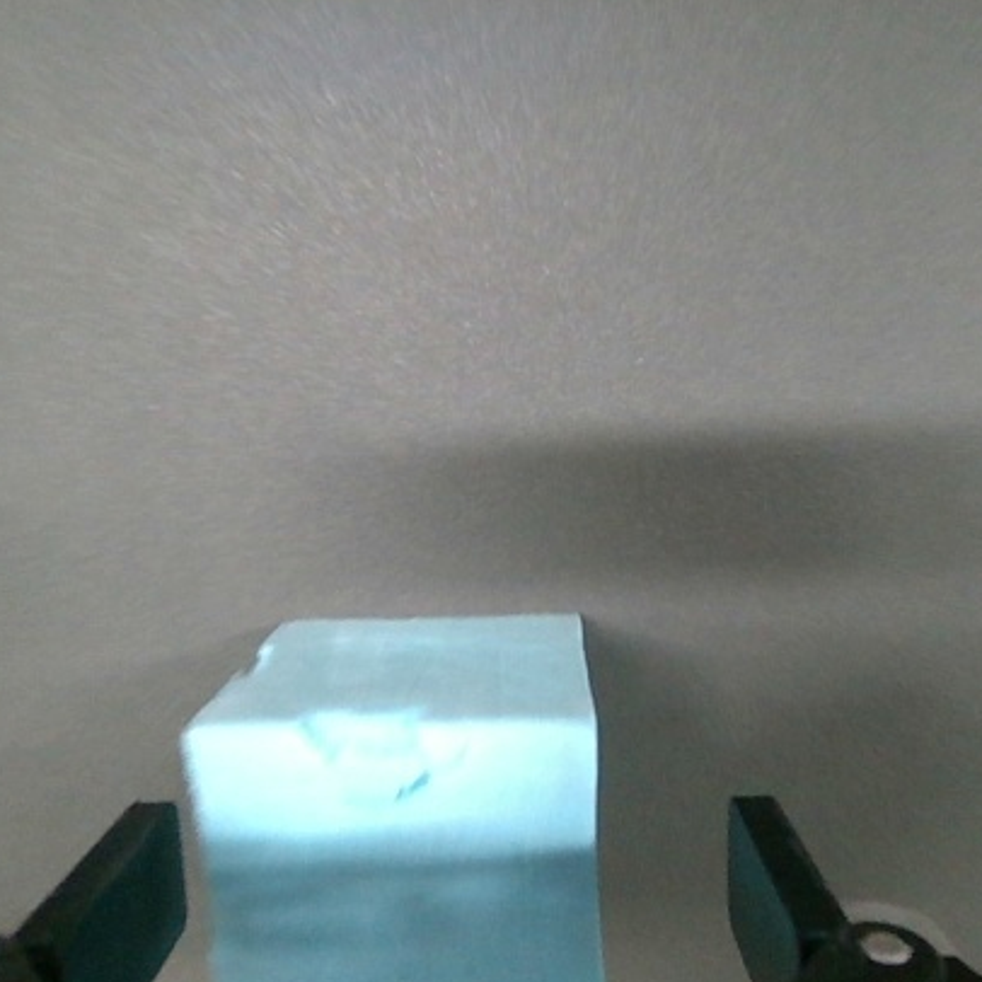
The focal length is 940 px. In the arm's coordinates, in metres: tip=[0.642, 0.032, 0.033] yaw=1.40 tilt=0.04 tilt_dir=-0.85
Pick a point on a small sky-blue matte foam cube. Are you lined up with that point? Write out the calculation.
Small sky-blue matte foam cube: at (402, 845)
Going straight down, the gripper lands at: (459, 860)
Offset right in the image ≈ -0.004 m
Offset up in the image ≈ 0.019 m
Image right, in the arm's axes = (cos(yaw), sin(yaw)) = (cos(1.40), sin(1.40)) = (0.170, 0.985)
Image up, in the arm's axes = (-sin(yaw), cos(yaw)) = (-0.985, 0.170)
Move = offset right × image right + offset up × image up = -0.004 × (0.170, 0.985) + 0.019 × (-0.985, 0.170) = (-0.019, -0.001) m
Goal = tip + move = (0.642, 0.032) + (-0.019, -0.001) = (0.623, 0.031) m
Length of the move = √((-0.019)² + (-0.001)²) = 0.019 m
Lined up (within 0.02 m)? 0.019 < 0.02, so yes
